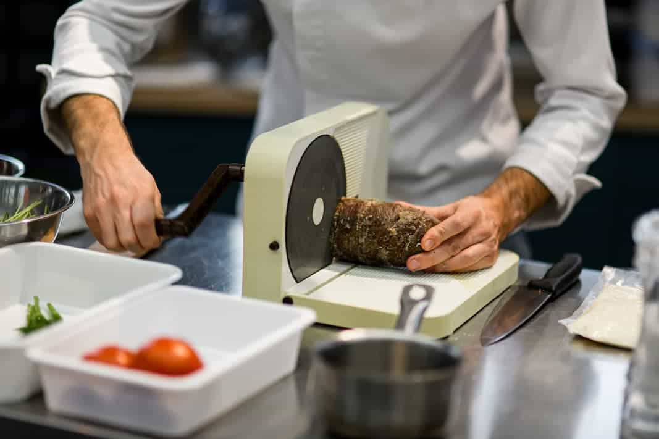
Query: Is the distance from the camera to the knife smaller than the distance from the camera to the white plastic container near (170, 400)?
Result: No.
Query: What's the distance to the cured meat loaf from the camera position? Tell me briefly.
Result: The camera is 6.1 feet from the cured meat loaf.
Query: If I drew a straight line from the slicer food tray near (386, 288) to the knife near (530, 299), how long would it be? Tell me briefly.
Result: 0.7 feet or so.
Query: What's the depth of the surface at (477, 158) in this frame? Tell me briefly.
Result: Maybe 7.4 feet.
